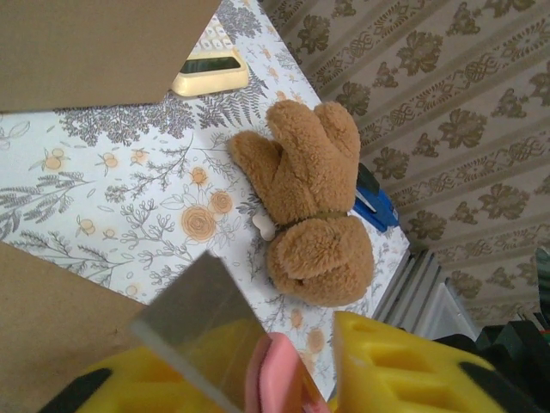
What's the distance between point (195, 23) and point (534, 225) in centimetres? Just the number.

58.1

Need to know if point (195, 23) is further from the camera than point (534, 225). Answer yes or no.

No.

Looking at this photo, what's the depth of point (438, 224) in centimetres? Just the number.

63.2

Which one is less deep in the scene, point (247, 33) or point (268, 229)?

point (268, 229)

